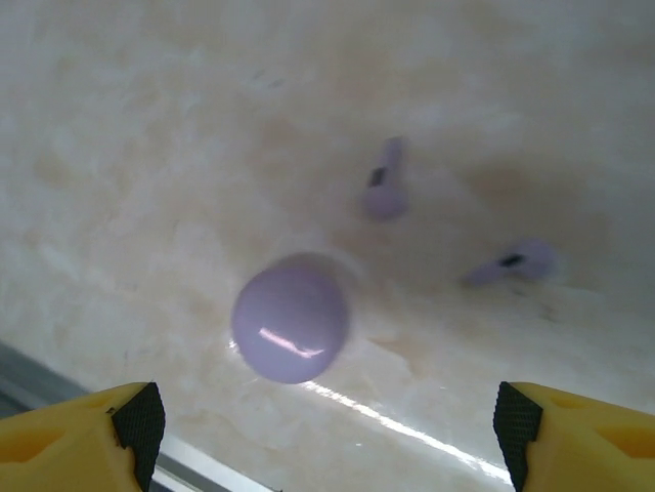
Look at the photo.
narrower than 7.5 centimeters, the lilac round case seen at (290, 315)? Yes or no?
yes

